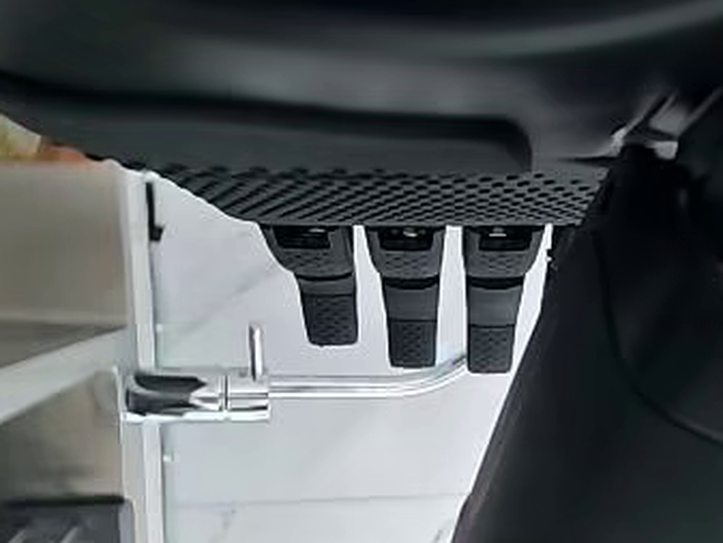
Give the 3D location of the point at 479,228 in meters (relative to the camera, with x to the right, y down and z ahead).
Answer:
(0.025, -0.009, 0.135)

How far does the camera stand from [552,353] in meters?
0.064

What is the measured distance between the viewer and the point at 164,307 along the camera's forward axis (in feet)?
1.947

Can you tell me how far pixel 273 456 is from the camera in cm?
62.2

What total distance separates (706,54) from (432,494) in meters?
0.639

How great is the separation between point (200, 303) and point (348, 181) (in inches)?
21.34

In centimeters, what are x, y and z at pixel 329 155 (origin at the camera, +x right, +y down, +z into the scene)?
(-0.3, -1.2, 7.1)

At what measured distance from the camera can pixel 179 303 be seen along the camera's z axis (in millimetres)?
606

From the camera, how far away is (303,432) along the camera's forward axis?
2.046 feet

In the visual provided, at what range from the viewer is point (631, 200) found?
5.8 cm

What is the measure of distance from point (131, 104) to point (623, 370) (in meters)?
0.051

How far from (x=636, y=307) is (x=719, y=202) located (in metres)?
0.011

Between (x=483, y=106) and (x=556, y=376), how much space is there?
27 mm

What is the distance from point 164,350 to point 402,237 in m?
0.439

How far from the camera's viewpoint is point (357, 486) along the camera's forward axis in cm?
63.0

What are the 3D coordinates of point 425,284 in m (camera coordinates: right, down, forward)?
(0.019, 0.004, 0.187)

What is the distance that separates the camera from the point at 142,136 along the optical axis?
0.227ft

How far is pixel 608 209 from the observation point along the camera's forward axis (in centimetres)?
6.1

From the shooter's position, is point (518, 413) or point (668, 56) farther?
point (518, 413)
